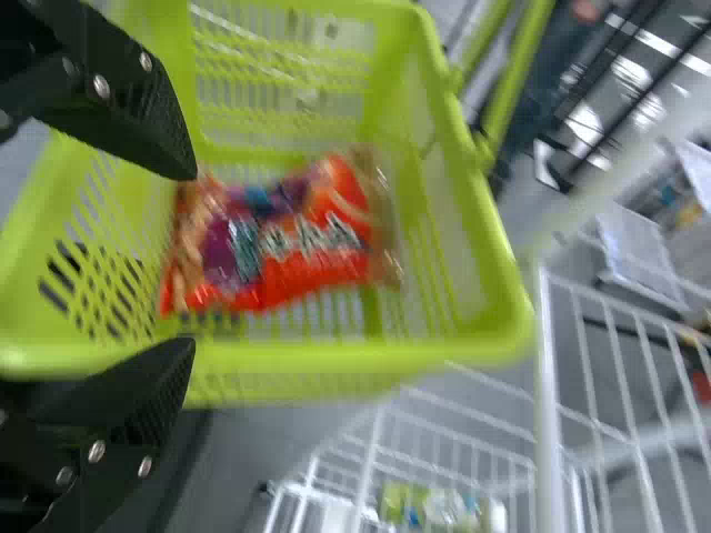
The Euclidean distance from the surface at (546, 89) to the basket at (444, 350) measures 187 centimeters.
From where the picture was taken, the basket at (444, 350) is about 22 centimeters away.
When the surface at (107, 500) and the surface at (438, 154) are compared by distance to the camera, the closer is the surface at (107, 500).
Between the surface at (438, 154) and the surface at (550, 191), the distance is 211 centimeters.
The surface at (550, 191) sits 220 centimeters from the camera.
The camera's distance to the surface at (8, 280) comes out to 18 centimeters.
